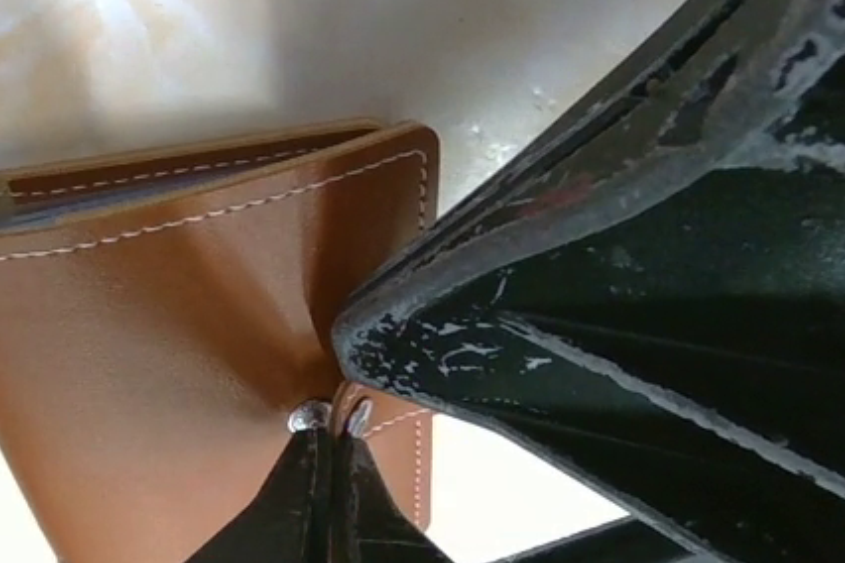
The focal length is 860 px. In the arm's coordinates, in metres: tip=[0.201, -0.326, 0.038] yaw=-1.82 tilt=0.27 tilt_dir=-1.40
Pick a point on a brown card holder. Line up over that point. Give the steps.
Brown card holder: at (141, 278)
Where the gripper would land: (295, 361)
Error right in the image ≈ -0.026 m
Error up in the image ≈ 0.041 m
Image right, in the arm's axes = (cos(yaw), sin(yaw)) = (cos(-1.82), sin(-1.82)) = (-0.247, -0.969)
Image up, in the arm's axes = (-sin(yaw), cos(yaw)) = (0.969, -0.247)
Move = error right * image right + error up * image up = -0.026 * (-0.247, -0.969) + 0.041 * (0.969, -0.247) = (0.046, 0.015) m
New position = tip + move = (0.201, -0.326) + (0.046, 0.015) = (0.247, -0.311) m
Distance to move = sqrt(0.046^2 + 0.015^2) = 0.048 m
Lined up before the move (within 0.02 m)? 0.048 >= 0.02, so no
